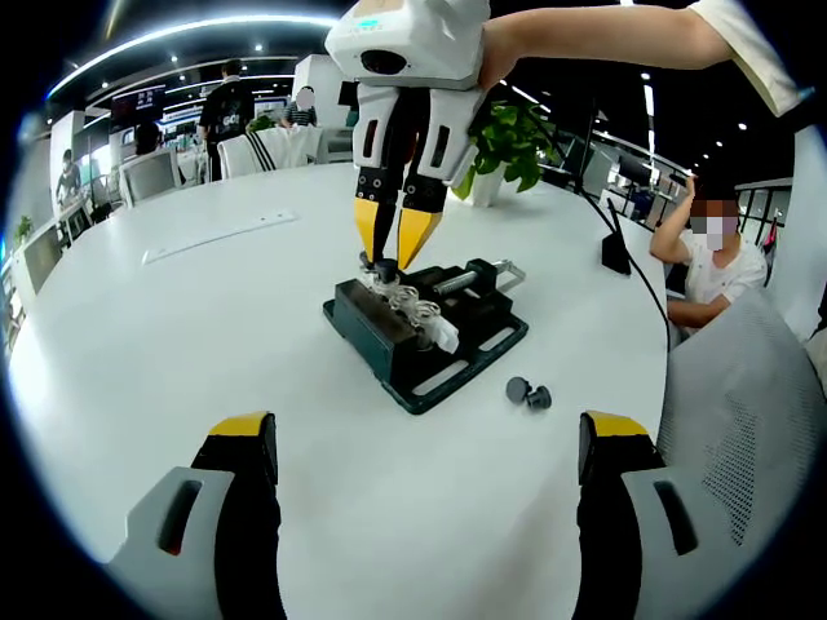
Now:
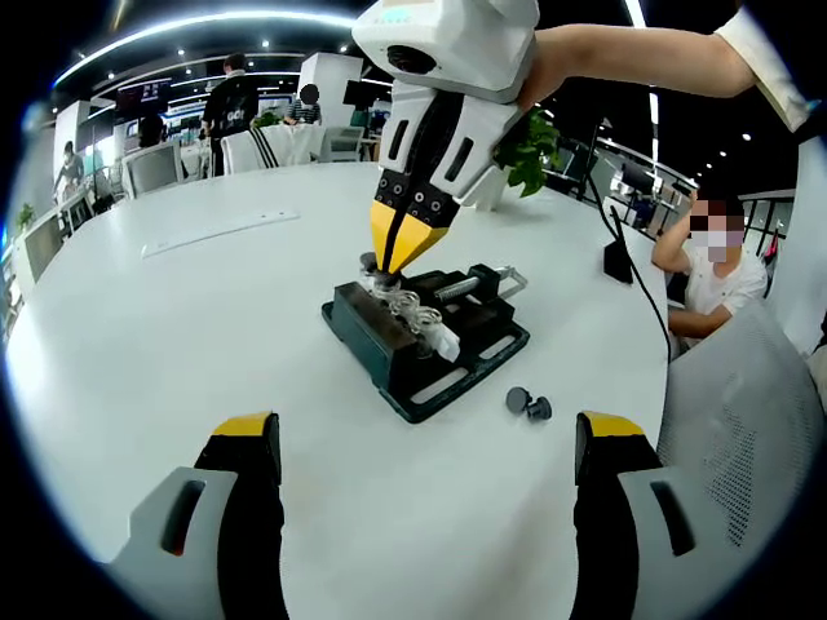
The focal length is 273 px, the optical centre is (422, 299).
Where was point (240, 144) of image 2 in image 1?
[237, 148]
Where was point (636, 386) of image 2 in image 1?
[636, 375]
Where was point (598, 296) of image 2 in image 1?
[597, 287]
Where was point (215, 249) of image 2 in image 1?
[216, 253]
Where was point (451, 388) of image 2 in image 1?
[452, 379]
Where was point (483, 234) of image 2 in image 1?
[481, 229]
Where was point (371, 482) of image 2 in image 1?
[376, 473]
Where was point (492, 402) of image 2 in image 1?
[493, 392]
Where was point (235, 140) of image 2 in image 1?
[232, 144]
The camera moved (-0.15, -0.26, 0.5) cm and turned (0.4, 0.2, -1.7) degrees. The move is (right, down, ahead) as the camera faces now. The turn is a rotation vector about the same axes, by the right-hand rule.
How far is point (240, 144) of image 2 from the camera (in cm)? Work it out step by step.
Match in image 1: (237, 148)
Lens distortion: too large to triangulate
Depth by eye ≈ 70.9 cm
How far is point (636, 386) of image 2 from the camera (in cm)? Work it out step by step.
Match in image 1: (636, 375)
Lens distortion: too large to triangulate
Depth by eye ≈ 21.3 cm
